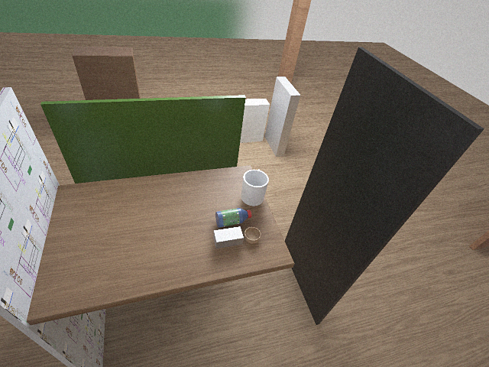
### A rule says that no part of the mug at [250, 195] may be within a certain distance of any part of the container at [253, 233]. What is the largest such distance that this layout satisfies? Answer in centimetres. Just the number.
12.0

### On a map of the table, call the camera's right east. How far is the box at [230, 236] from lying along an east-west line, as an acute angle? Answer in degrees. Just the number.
15

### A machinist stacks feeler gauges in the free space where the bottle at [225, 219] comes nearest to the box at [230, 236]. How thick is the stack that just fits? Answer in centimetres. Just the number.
2.4

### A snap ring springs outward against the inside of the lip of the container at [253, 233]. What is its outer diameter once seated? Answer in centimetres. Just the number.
5.3

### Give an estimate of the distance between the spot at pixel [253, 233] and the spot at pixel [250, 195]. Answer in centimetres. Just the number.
14.8

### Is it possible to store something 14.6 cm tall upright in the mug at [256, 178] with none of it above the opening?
No

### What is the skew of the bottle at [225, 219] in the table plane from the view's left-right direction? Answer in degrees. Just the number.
18

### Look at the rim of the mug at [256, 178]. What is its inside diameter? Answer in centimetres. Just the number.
8.8

